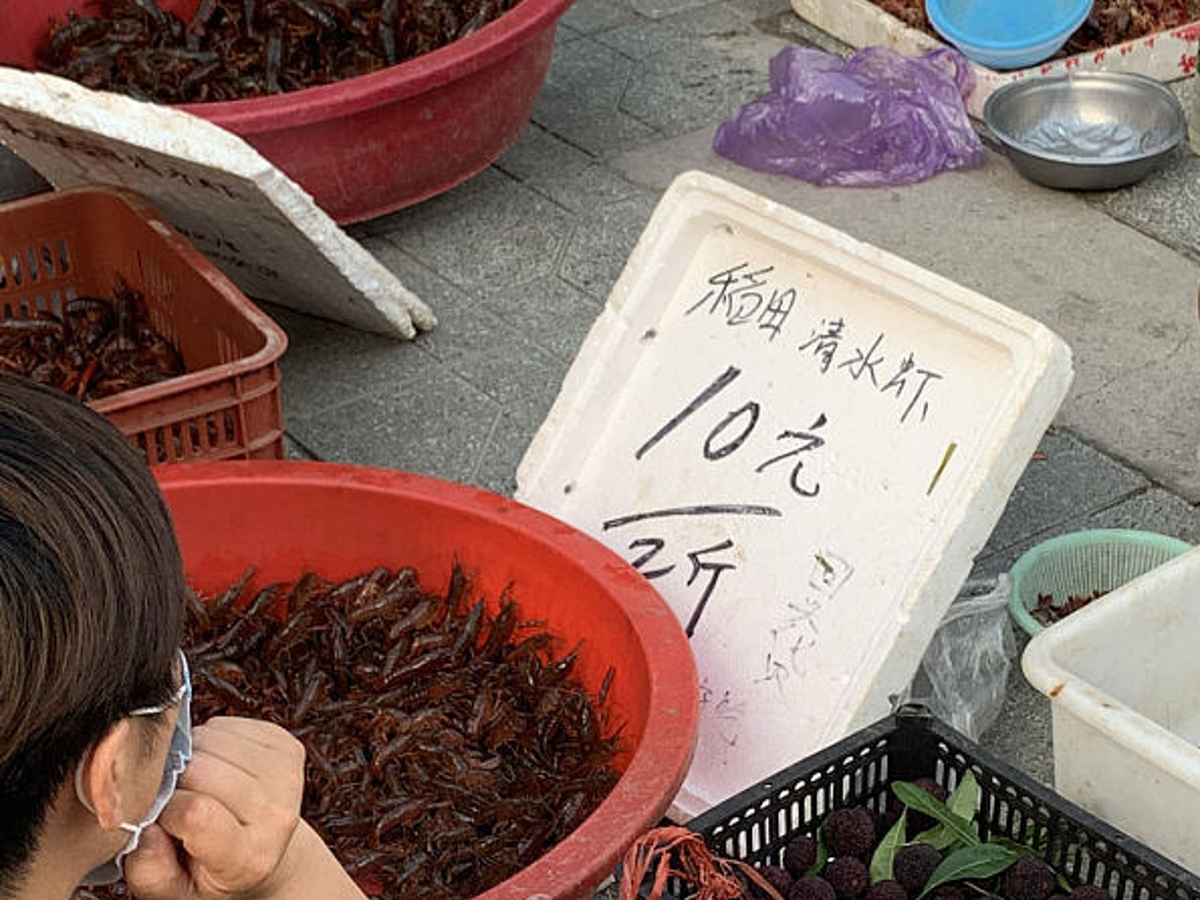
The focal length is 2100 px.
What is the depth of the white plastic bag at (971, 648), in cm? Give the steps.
Edge pixels: (1008, 576), (943, 722)
Physical span ≈ 26.6 cm
Span in the image = √((1008 − 943)² + (722 − 576)²) = 160 px
Distance = focal length × physical span / span in the image = 2100 × 26.6 / 160 = 349.1 cm
